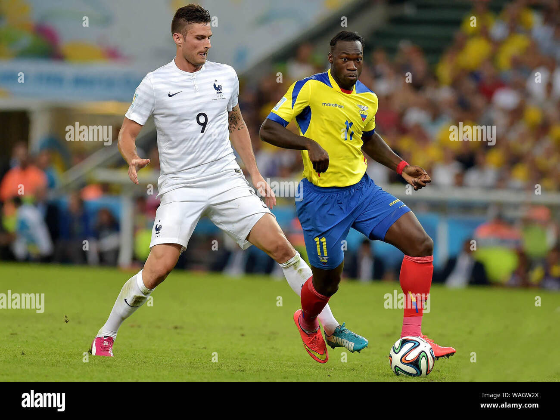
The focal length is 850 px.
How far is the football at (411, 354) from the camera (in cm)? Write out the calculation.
Edges: (389, 356), (435, 356)
True span ≈ 31.9 cm
Apparent span = 435 - 389 = 46 px
Depth = focal length · true span / apparent span = 850 · 31.9 / 46 = 589.5 cm
